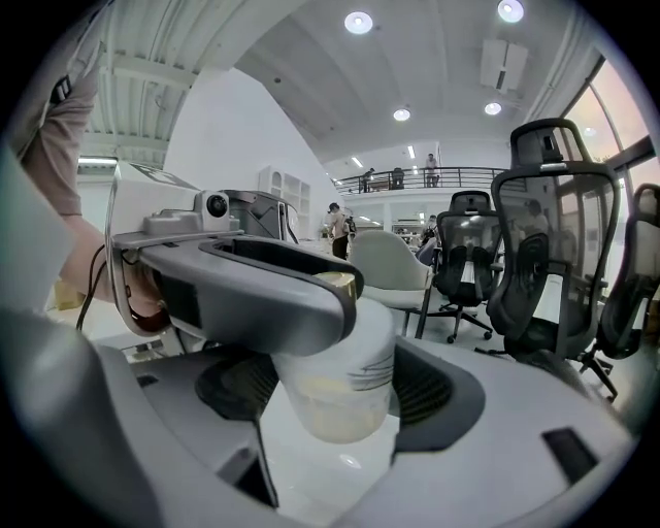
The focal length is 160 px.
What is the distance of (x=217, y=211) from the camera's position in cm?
10.8

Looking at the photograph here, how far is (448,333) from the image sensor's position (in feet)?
3.66

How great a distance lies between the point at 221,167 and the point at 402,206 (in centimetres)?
574.0

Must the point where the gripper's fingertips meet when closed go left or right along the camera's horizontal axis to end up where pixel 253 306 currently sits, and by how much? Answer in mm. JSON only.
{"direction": "left", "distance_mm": 20}

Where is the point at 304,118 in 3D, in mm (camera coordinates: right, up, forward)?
(-1039, 5310, 4499)

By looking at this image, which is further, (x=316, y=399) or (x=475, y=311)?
(x=475, y=311)

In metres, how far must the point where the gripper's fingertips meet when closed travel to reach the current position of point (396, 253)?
0.63

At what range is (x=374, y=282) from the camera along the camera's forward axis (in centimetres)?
75.0

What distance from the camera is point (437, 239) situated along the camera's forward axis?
121.0cm

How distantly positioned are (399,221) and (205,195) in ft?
22.23

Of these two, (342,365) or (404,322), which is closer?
(342,365)

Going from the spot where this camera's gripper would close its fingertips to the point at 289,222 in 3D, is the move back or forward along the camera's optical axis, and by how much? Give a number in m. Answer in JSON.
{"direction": "forward", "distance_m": 1.026}

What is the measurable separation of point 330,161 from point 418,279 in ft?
22.66

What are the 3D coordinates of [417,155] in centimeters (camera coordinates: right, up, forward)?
(318.8, 405.8, 482.4)

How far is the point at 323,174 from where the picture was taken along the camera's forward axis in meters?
3.62

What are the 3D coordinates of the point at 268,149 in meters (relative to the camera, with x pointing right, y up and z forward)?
(-1.080, 1.903, 2.182)

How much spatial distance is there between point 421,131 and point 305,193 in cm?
511.2

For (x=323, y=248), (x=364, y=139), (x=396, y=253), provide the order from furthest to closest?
1. (x=364, y=139)
2. (x=323, y=248)
3. (x=396, y=253)

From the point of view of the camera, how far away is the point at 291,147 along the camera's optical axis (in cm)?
260.4

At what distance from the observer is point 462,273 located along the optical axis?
95.9 cm

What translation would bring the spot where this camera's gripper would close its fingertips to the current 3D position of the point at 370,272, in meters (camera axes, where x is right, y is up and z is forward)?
(0.193, 0.001, 0.648)

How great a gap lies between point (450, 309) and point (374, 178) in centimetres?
597.1

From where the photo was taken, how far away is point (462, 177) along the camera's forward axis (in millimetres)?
3966

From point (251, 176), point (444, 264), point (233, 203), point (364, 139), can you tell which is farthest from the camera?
point (364, 139)

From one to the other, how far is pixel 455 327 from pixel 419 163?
6222 millimetres

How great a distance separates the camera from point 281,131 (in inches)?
91.37

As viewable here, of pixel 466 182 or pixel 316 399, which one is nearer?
pixel 316 399
